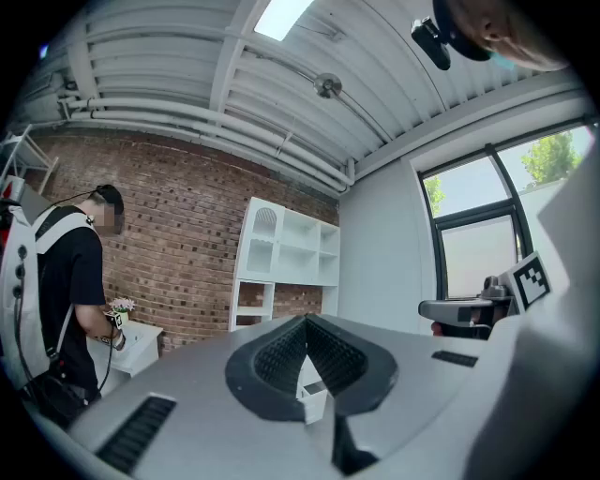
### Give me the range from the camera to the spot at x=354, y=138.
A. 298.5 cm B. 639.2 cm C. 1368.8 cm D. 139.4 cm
D

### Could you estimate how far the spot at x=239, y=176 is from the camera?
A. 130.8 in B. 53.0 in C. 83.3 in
B

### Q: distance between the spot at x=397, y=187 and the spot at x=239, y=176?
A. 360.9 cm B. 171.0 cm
B

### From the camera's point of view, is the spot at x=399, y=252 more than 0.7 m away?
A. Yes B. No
A

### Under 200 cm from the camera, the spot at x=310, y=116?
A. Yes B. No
A

